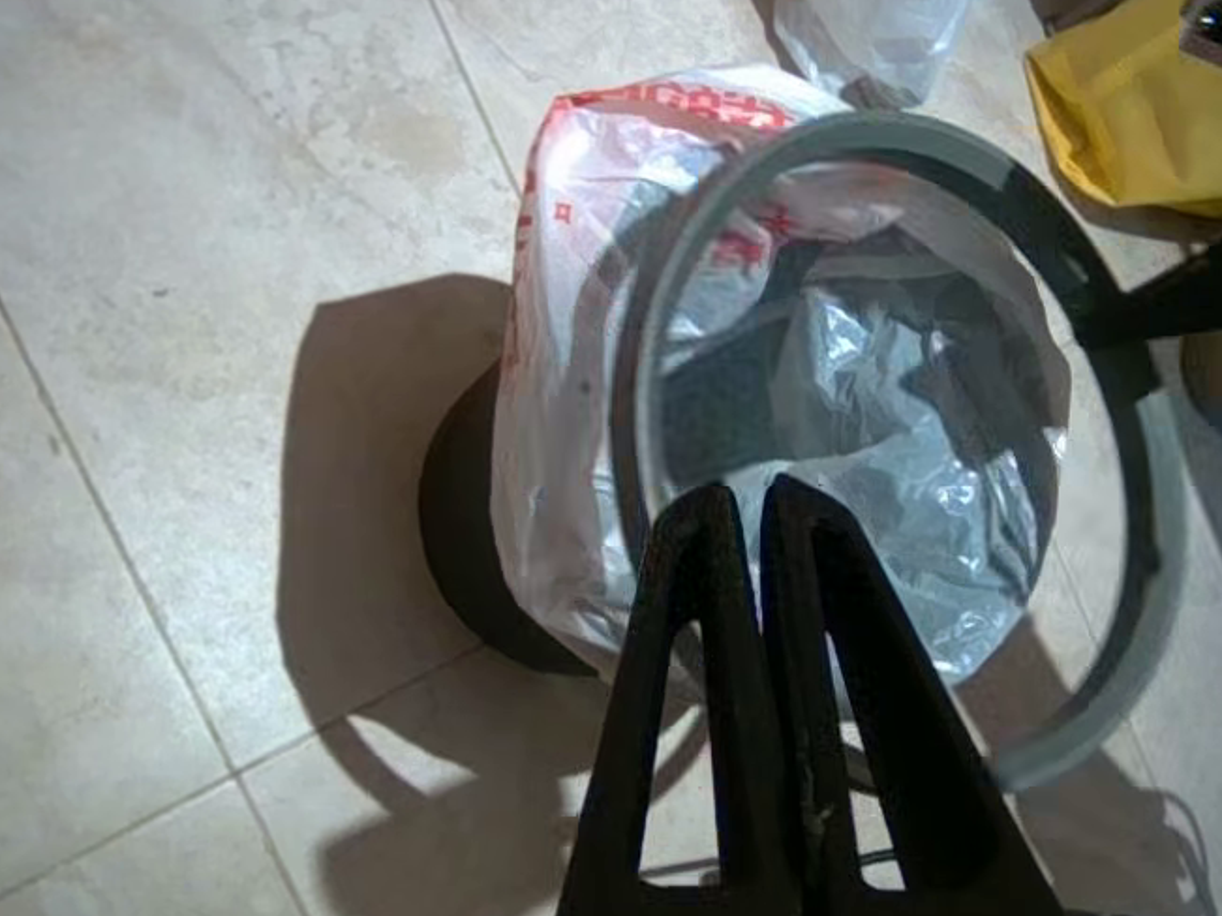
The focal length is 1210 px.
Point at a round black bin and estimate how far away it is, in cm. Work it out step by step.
Location: (458, 534)
Endpoints: (445, 414), (526, 667)
Size in the image = √((526 − 445)² + (667 − 414)²) = 266 px
Actual size ≈ 15.6 cm
Depth = focal length × actual size / size in the image = 1210 × 15.6 / 266 = 71.0 cm
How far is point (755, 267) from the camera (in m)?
0.521
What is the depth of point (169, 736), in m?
0.641
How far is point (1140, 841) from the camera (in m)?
0.952
